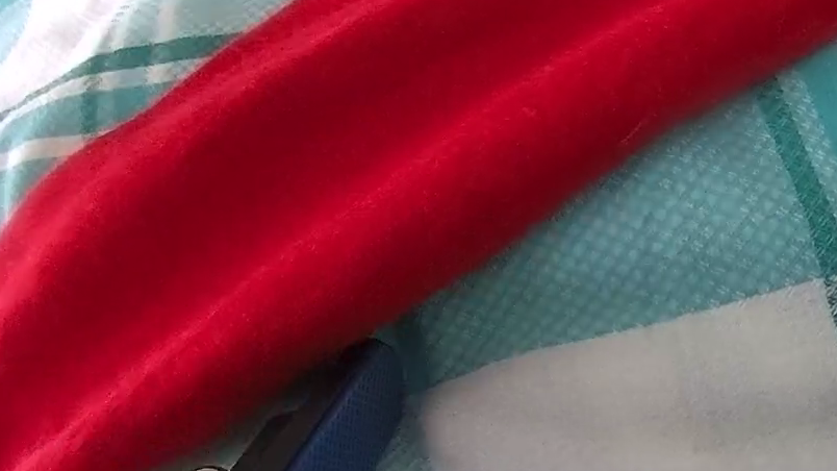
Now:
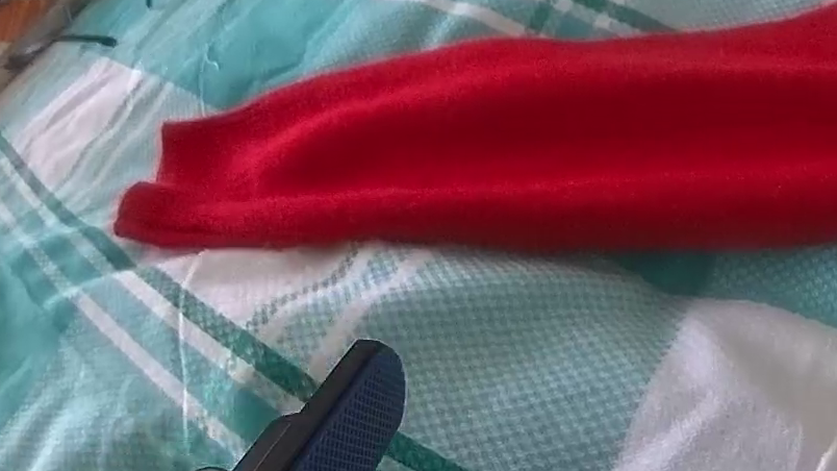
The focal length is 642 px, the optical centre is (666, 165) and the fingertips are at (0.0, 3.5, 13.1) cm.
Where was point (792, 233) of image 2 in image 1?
[502, 225]
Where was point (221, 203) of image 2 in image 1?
out of view
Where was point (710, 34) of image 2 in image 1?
[281, 15]
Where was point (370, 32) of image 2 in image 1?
out of view
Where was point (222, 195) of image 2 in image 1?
out of view
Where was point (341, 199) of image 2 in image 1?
out of view
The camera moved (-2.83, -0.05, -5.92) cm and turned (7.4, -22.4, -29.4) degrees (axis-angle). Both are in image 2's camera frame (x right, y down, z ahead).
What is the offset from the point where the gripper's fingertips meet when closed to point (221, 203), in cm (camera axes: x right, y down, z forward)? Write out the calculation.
Same point in image 1: out of view, so can't triangulate
Estimated depth ~ 17.0 cm
Right of the camera ~ -14.3 cm
Down from the camera ~ 1.2 cm
From the fingertips = (right, down, depth) - fingertips = (-14.3, 1.2, 17.0) - (0.0, 3.5, 13.1) = (-14.3, -2.3, 3.9) cm
Between the fingers? no
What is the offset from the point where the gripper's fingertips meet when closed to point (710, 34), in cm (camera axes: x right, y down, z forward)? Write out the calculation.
Same point in image 1: (281, 15)
Lens distortion: too large to triangulate
Estimated depth ~ 22.0 cm
Right of the camera = (x - centre x) * depth / focal length = (710 - 666) * 22.0 / 642 = 1.5 cm
Down from the camera = (y - centre y) * depth / focal length = (34 - 165) * 22.0 / 642 = -4.5 cm
From the fingertips = (right, down, depth) - fingertips = (1.5, -4.5, 22.0) - (0.0, 3.5, 13.1) = (1.5, -8.0, 8.9) cm
Between the fingers? no
